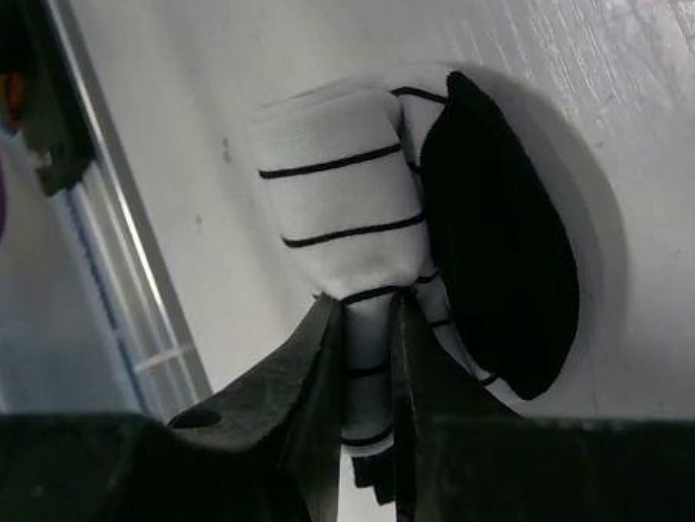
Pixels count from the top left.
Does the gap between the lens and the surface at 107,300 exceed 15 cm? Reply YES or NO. YES
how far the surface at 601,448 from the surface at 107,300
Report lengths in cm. 34.1 cm
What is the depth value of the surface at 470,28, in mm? 128 mm
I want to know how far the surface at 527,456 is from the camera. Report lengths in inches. 1.3 in
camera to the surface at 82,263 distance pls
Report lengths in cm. 35.7 cm
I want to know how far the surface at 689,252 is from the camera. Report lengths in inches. 4.2 in
